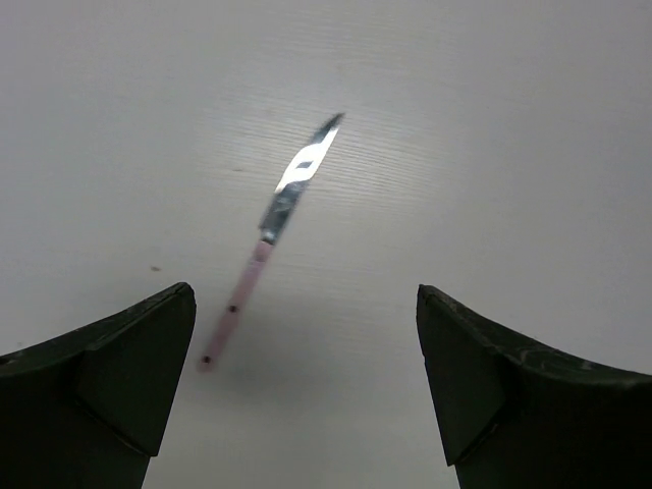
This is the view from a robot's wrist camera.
Prompt: How far to go forward till I'm level with the pinkish-handled knife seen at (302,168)?
Response: about 170 mm

Prompt: From the jaws, how far left or right is the pinkish-handled knife?
Response: 9 mm left

